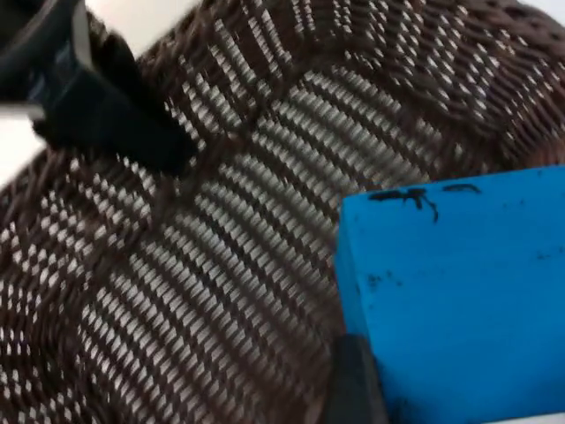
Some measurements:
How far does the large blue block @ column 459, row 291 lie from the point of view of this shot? approx. 109 millimetres
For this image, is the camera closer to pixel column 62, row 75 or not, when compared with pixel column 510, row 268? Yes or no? no
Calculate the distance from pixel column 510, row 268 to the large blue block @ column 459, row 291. approx. 12 millimetres
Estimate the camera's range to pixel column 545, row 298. approx. 107 millimetres
